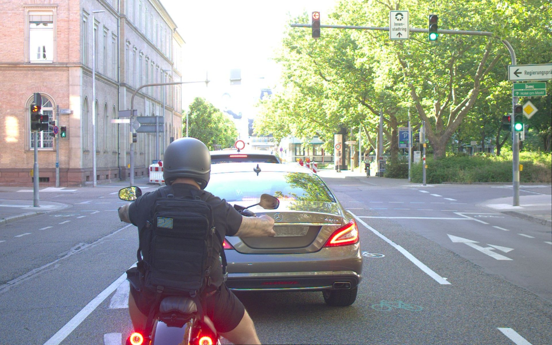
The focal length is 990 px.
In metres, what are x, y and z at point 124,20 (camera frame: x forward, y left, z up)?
(59.62, 9.04, 8.92)

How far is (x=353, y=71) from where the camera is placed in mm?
70439

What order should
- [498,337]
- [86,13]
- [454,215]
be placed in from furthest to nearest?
[86,13], [454,215], [498,337]

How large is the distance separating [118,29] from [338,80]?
79.0 feet

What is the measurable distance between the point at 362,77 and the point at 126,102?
1829 cm

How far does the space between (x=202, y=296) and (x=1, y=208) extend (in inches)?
960

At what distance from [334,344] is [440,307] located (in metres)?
2.28

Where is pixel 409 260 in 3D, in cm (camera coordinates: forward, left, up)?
(1455, -200, -134)

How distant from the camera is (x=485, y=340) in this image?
8252 mm

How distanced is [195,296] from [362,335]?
3.85 meters

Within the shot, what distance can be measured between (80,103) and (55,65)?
2.26 metres

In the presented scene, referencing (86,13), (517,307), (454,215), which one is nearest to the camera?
(517,307)

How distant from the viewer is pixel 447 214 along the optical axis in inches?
1035

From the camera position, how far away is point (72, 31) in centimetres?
4830

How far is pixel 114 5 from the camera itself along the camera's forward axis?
182 ft

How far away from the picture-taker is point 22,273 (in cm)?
1335

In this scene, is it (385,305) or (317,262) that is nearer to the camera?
(317,262)

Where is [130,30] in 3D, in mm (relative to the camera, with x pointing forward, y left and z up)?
(60660, 8812, 8506)

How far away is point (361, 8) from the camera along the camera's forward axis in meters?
52.6

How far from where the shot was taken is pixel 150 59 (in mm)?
69800

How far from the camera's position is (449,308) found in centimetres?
995

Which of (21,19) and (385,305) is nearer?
(385,305)
